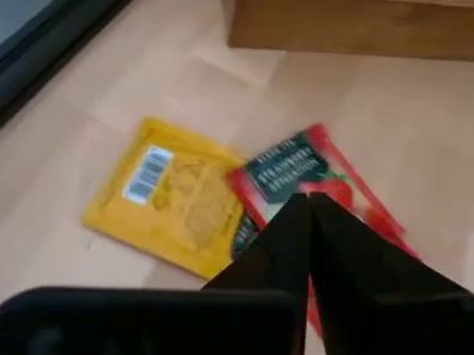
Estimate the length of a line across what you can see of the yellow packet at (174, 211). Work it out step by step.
True size ≈ 6.5 cm
Edge pixels: (156, 254), (207, 137)
Apparent size = √((207 - 156)² + (254 - 137)²) = 128 px
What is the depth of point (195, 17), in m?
0.255
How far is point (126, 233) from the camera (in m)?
0.175
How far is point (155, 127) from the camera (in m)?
0.207
